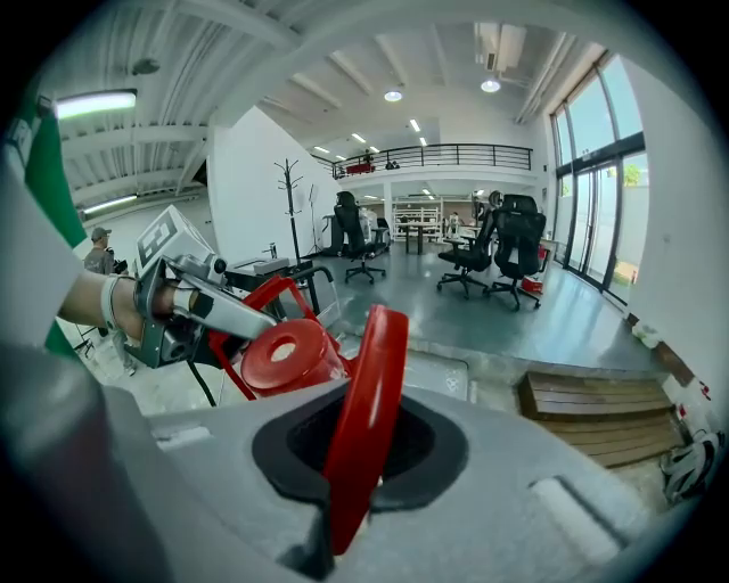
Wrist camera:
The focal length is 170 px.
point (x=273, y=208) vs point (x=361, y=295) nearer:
Point (x=361, y=295).
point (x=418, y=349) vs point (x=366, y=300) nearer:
Point (x=418, y=349).
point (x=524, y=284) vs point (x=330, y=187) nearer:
Point (x=524, y=284).
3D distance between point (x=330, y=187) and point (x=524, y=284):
5.0 meters.
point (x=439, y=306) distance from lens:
1.6 meters.
